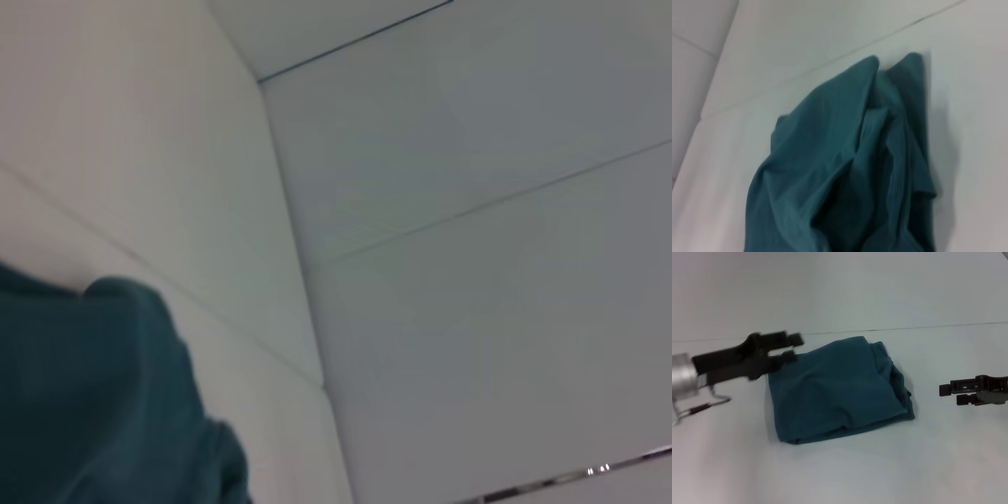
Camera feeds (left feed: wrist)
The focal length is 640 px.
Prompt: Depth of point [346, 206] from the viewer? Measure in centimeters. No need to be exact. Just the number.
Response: 98

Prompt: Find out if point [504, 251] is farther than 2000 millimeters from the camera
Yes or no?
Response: No.

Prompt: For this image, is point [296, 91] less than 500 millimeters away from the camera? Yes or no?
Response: No.

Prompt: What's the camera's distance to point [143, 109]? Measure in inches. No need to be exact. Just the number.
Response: 24

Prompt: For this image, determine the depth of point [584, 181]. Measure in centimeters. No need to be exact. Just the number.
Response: 86

